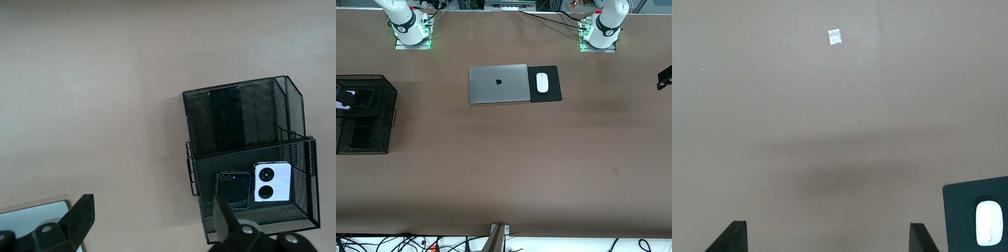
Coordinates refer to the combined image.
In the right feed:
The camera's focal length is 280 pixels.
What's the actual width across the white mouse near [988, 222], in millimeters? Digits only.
61
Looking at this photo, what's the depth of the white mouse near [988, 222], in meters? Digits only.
0.627
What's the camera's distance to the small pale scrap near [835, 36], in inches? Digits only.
22.7
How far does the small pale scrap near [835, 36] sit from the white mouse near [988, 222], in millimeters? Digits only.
539
